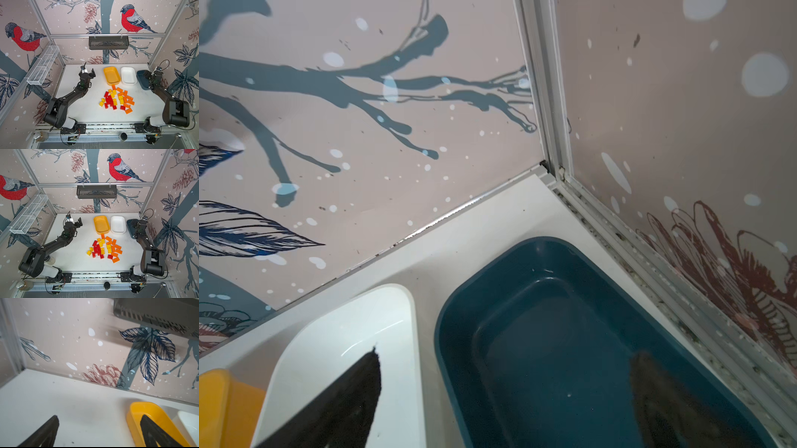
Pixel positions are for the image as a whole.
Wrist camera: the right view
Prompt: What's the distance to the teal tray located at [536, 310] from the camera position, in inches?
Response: Roughly 11.7 inches.

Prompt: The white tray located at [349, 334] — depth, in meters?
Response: Roughly 0.318 meters from the viewpoint.

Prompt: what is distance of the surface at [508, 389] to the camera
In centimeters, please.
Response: About 25.5 centimeters from the camera.

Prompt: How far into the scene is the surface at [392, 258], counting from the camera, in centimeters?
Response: Its depth is about 42.4 centimeters.

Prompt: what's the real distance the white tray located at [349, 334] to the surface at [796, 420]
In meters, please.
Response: ~0.459 meters

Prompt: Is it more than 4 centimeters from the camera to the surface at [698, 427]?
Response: Yes

